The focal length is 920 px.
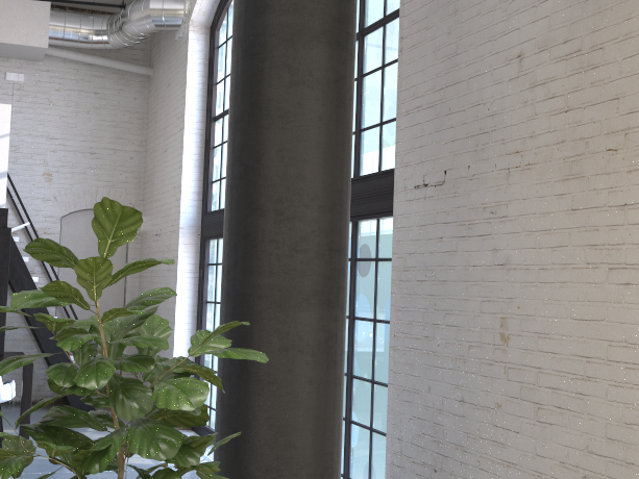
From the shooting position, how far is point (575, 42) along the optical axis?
4.03 meters

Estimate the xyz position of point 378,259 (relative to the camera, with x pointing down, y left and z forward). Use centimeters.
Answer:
(14, -41, 643)

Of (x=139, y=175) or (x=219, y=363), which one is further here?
(x=139, y=175)

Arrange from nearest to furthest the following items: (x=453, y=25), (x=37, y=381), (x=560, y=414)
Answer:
1. (x=560, y=414)
2. (x=453, y=25)
3. (x=37, y=381)

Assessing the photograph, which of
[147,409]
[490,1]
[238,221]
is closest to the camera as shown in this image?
[147,409]

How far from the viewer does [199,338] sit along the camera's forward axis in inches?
61.6

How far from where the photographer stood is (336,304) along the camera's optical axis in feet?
12.2

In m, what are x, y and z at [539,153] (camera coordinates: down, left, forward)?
(-0.39, -1.00, 4.23)

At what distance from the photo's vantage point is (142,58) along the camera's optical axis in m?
12.9

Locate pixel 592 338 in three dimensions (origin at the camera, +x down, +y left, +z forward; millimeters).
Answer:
(405, -1111, 3834)

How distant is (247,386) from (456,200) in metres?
1.80

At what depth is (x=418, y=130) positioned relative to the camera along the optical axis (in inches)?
210

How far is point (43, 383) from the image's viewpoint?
1224cm

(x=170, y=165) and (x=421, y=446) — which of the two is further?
(x=170, y=165)

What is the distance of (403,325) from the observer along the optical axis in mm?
5369

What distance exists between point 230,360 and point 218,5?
766cm

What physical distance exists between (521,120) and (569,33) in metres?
0.48

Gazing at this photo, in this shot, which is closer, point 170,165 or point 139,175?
point 170,165

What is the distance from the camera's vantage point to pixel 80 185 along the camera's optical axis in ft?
41.1

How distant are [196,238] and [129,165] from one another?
8.47 feet

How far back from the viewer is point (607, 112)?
3818 mm

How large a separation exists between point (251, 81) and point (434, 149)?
5.61 ft

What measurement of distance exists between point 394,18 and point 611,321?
10.9 ft
